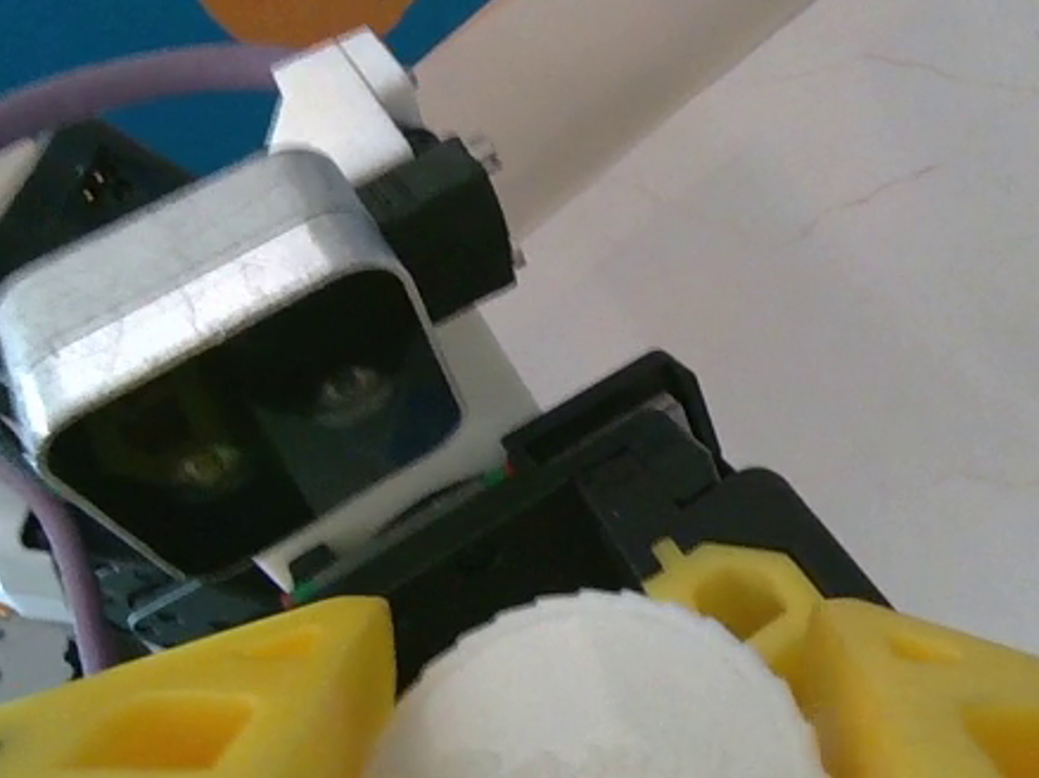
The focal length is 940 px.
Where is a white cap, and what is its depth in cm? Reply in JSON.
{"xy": [596, 734], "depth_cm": 7.7}
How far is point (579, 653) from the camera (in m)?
0.08
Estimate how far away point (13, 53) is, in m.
0.57
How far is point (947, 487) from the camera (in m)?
0.41
